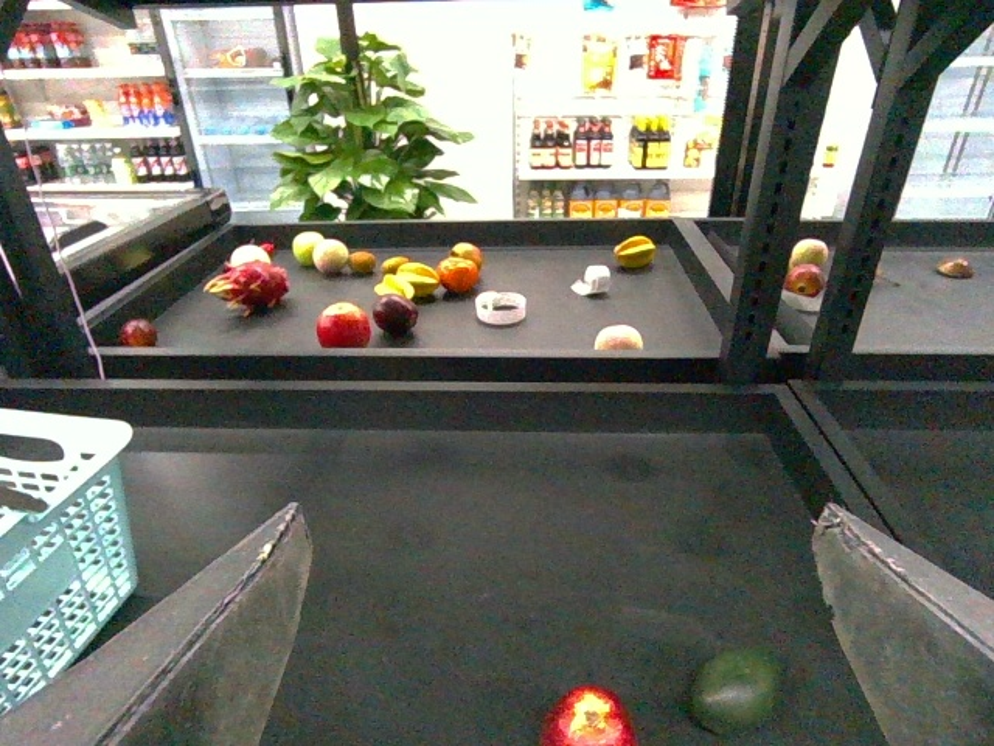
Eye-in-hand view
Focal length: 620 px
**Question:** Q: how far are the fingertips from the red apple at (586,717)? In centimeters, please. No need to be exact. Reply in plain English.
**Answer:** The separation between the fingertips and the red apple at (586,717) measures 42 cm.

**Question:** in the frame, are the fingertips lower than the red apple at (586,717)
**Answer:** No.

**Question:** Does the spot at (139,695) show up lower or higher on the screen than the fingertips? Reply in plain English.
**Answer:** In the shot, the spot at (139,695) appears lower than the fingertips.

